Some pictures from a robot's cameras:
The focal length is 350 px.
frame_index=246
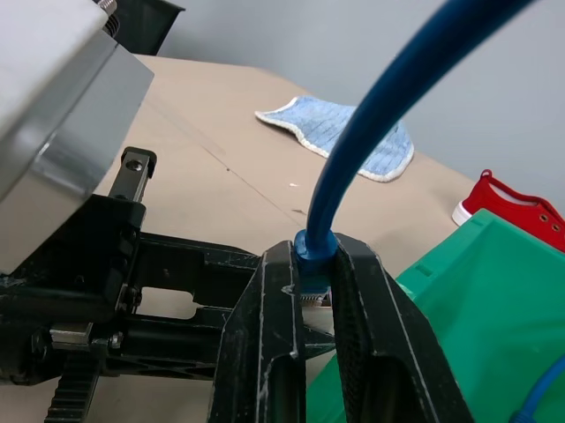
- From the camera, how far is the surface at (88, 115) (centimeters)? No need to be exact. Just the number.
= 6
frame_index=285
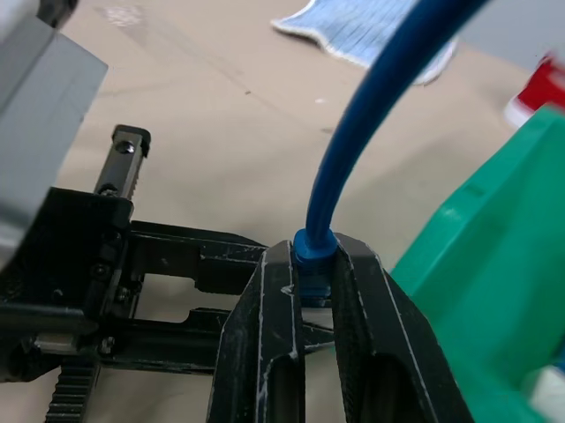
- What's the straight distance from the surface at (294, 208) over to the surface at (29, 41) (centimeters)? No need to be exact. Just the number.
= 15
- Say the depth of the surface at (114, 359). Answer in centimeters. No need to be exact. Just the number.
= 10
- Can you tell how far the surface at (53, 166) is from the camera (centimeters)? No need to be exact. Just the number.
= 7
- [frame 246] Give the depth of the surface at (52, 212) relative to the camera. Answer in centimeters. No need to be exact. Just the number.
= 6
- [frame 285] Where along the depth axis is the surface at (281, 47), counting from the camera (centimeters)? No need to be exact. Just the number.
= 38
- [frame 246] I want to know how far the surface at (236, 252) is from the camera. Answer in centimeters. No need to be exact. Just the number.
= 12
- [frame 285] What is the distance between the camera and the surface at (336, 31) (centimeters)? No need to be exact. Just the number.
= 40
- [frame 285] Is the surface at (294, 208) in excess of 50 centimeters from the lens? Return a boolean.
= false
